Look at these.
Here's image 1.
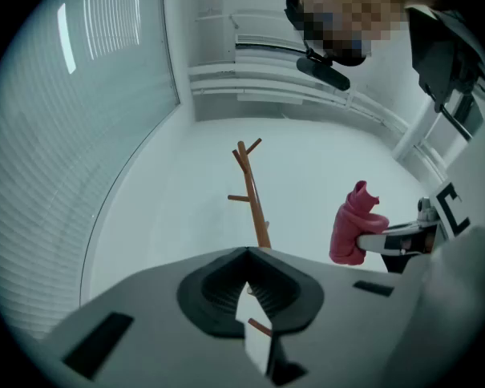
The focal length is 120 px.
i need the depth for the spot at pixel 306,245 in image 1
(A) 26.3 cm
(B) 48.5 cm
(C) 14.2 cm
(B)
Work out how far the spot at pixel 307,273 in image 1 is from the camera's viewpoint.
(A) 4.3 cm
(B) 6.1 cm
(B)
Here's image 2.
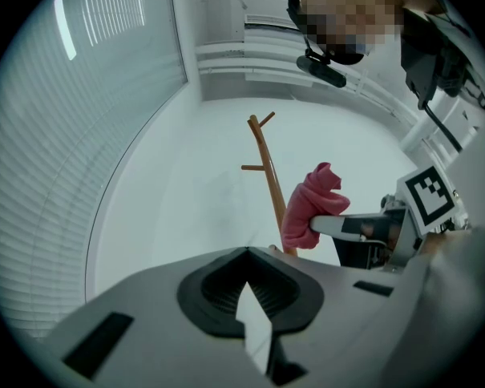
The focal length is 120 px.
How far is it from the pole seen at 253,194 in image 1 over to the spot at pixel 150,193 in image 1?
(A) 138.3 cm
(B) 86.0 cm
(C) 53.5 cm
(C)
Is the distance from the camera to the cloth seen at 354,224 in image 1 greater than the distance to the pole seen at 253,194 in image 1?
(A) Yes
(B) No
(B)
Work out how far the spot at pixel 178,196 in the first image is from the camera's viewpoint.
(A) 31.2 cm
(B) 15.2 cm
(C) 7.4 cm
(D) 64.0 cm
(D)
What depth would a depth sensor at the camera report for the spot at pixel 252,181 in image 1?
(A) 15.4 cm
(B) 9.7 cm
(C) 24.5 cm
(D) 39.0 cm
(D)
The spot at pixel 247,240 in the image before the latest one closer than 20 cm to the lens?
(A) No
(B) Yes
(A)
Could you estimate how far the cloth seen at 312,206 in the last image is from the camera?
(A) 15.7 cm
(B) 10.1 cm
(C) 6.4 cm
(A)
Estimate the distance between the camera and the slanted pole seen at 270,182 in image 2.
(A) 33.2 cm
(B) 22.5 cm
(A)
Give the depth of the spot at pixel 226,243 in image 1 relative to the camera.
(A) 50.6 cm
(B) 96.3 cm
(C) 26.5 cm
(A)
